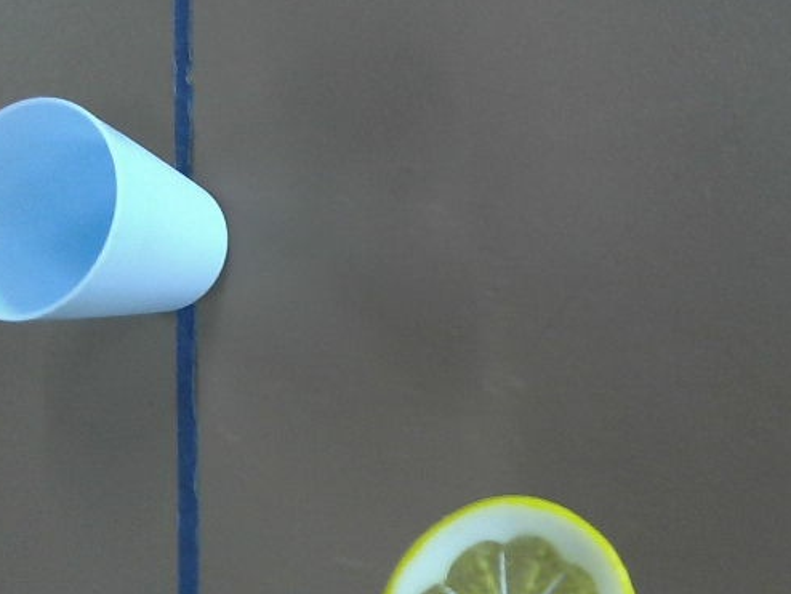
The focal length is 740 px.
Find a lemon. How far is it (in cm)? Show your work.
Pixel: (511, 565)
Edges: (399, 565), (622, 565)
Size in the image = 622 − 399 = 223 px
Actual size ≈ 4.5 cm
Depth = focal length × actual size ÷ size in the image = 740 × 4.5 ÷ 223 = 14.9 cm
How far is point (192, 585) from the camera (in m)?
0.300
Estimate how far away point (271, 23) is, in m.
0.335
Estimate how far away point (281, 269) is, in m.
0.313
